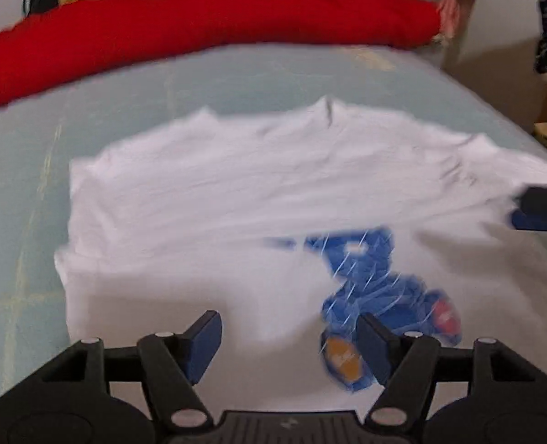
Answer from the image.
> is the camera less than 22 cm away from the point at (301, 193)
No
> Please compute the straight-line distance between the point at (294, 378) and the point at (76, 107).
459 mm
